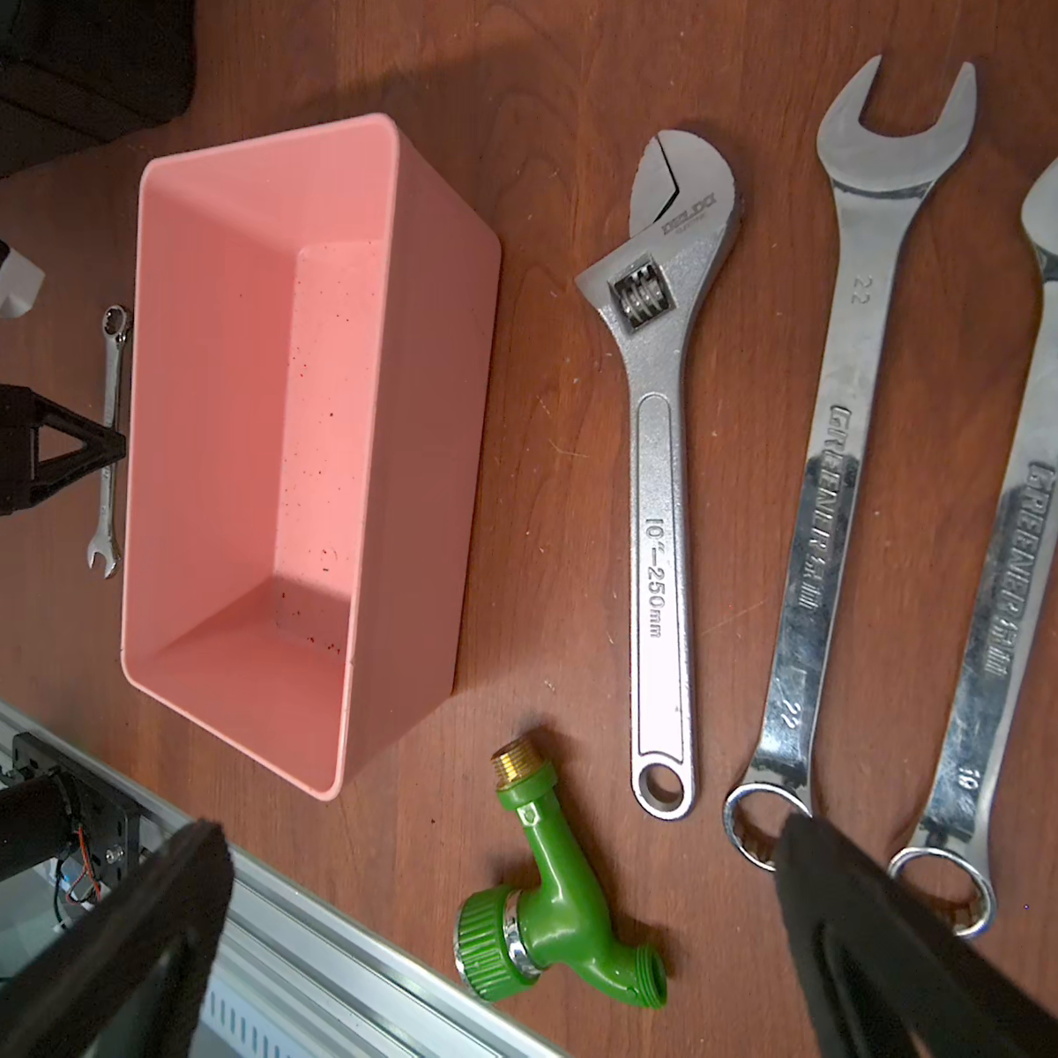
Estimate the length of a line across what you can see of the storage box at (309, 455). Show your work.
Physical size ≈ 16.2 cm
Opposite edges: (129, 447), (479, 464)
Size in pixels = √((479 - 129)² + (464 - 447)²) = 350 px
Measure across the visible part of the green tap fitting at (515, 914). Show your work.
Physical size ≈ 6.8 cm
Opposite edges: (455, 949), (593, 871)
Size in pixels = √((593 - 455)² + (949 - 871)²) = 159 px
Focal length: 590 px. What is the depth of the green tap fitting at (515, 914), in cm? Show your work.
Depth = focal length · physical size / size in pixels = 590 · 6.8 / 159 = 25.2 cm
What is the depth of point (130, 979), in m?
0.07
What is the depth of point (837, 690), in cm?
20.6
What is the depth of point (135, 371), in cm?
26.8
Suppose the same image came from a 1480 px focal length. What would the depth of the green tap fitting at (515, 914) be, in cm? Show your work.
Depth = focal length · physical size / size in pixels = 1480 · 6.8 / 159 = 63.3 cm
